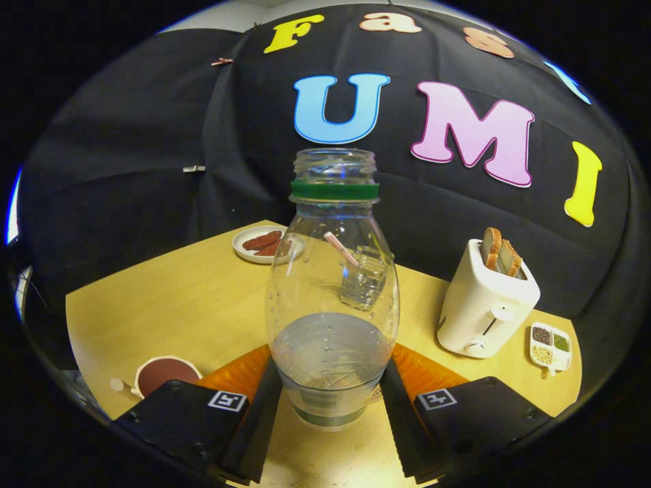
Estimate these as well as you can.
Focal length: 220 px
Seen from the camera, the wooden table seen at (177, 305) lies at a depth of 340 millimeters.
Between the white toaster seen at (486, 308) and the pink striped straw seen at (340, 249), the distance is 255 millimeters.
Between the white toaster seen at (486, 308) and the pink striped straw seen at (340, 249), the one more in the foreground is the pink striped straw.
